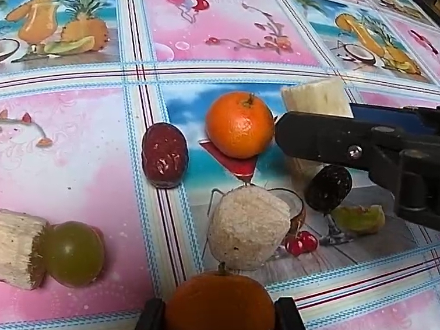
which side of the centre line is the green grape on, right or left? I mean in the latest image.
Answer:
left
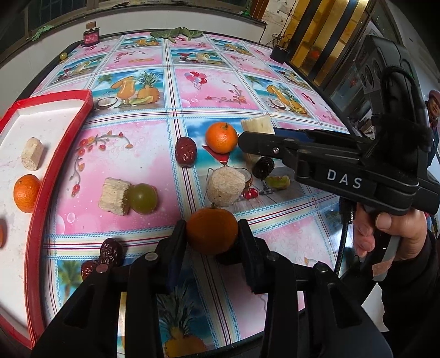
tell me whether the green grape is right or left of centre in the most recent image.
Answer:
left
